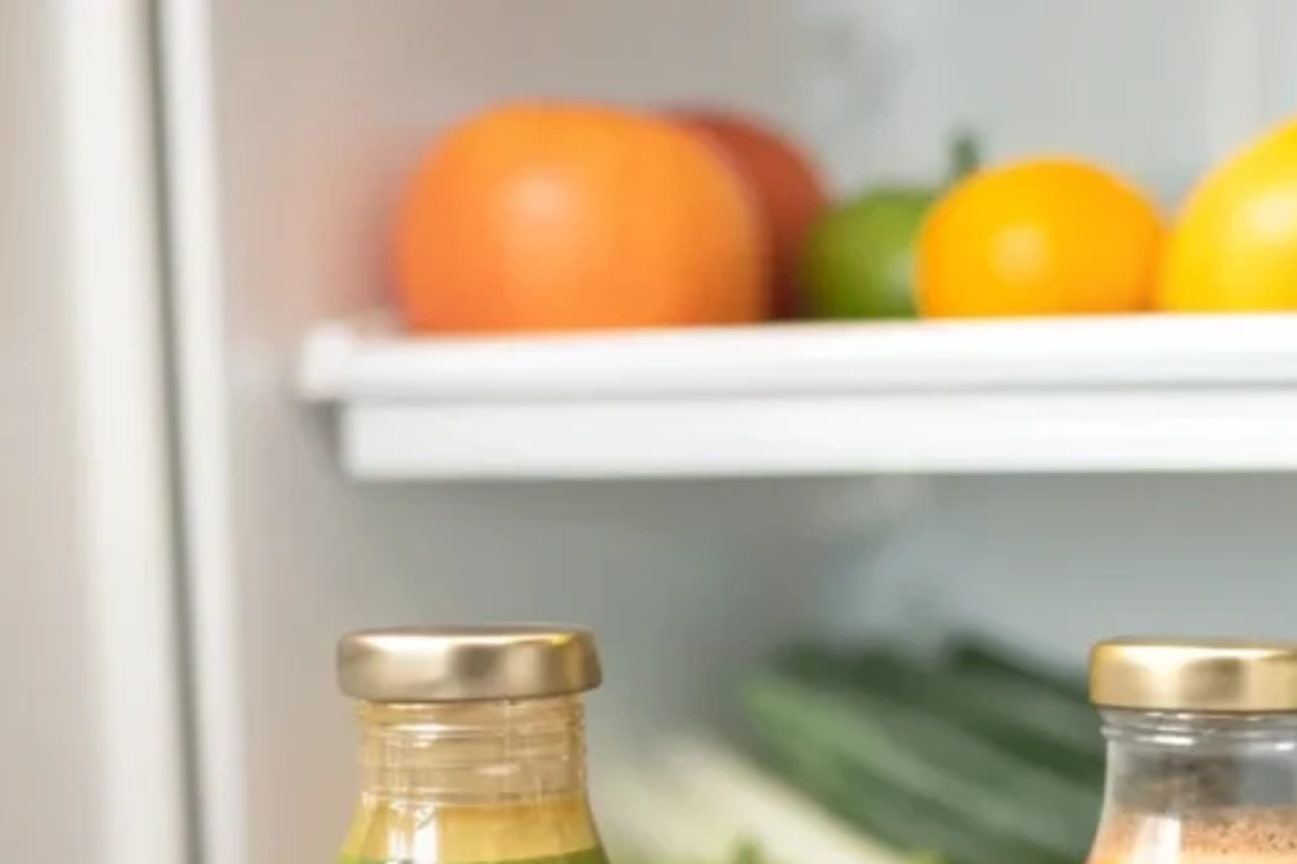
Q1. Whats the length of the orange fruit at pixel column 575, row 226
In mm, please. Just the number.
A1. 80

